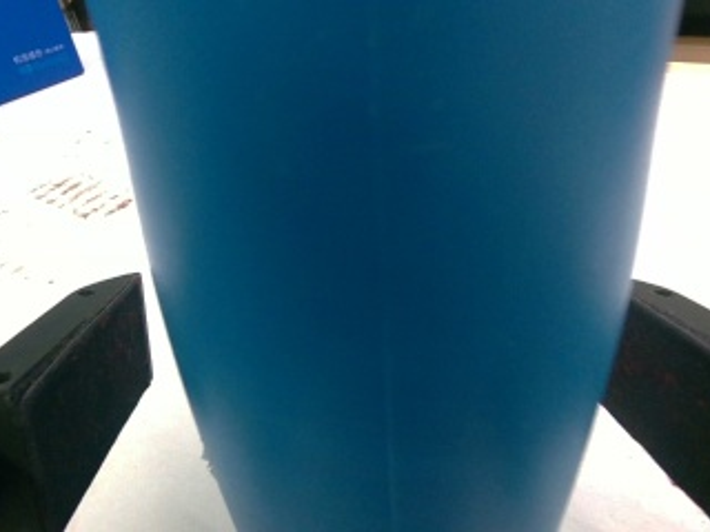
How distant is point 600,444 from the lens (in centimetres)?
11.8

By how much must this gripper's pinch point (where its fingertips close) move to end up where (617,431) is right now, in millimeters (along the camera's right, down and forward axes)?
(60, 32, 3)

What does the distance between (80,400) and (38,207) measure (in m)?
0.216

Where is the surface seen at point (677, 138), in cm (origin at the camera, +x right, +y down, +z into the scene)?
(15.2, -6.1, 23.9)

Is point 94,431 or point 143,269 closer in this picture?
point 94,431

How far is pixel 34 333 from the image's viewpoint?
0.068 m

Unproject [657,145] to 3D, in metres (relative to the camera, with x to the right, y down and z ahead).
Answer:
(0.141, -0.057, 0.236)

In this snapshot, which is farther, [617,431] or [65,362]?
[617,431]

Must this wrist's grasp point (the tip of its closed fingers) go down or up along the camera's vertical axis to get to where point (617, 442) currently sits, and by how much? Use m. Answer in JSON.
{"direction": "down", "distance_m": 0.035}

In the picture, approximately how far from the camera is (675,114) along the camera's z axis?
10.30 inches

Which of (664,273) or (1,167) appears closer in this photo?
(664,273)

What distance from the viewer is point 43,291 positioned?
7.14 inches

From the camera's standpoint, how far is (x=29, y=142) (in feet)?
1.025

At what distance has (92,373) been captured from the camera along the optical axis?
70mm

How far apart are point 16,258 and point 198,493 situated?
0.501 feet

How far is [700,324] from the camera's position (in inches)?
2.97

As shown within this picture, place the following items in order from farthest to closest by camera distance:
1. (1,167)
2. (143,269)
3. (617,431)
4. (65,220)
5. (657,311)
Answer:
(1,167) → (65,220) → (143,269) → (617,431) → (657,311)

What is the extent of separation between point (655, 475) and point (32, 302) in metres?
0.205

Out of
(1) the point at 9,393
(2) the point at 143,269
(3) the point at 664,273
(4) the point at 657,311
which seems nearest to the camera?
(1) the point at 9,393

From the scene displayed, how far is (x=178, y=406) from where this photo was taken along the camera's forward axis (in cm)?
13.6

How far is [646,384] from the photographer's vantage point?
8.1 cm

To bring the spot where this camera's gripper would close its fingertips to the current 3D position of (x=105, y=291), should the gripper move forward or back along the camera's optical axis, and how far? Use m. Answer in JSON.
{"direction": "back", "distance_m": 0.031}

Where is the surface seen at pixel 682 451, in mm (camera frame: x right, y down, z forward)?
(48, 28, 75)

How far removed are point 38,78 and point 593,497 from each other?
496mm

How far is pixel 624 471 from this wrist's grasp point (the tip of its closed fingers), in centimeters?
7.3

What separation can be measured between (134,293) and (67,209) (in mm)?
185

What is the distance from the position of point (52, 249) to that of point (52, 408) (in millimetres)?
175
